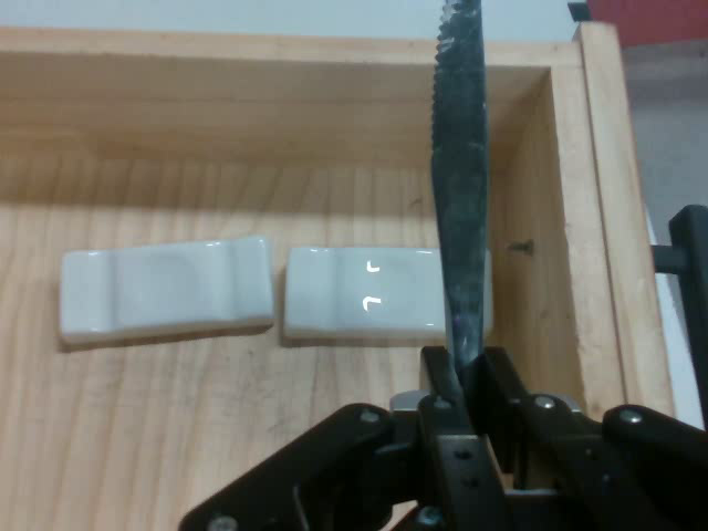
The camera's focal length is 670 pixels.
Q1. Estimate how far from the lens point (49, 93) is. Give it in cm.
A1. Close to 32.8 centimeters.

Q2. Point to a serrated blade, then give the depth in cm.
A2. (462, 177), 17.4 centimeters

